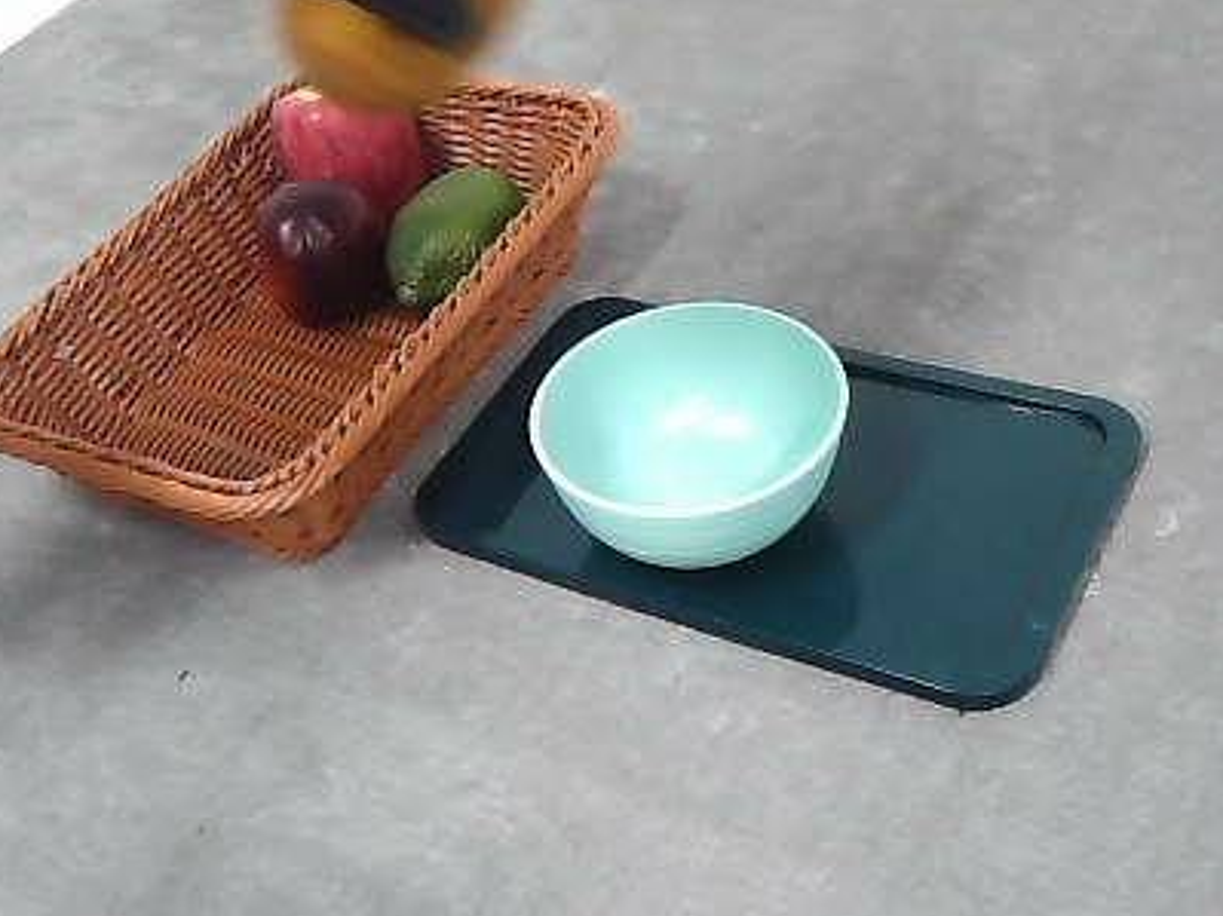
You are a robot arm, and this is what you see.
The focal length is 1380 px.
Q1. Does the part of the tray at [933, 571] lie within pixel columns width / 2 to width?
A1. yes

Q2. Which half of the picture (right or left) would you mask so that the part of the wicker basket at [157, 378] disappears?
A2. left

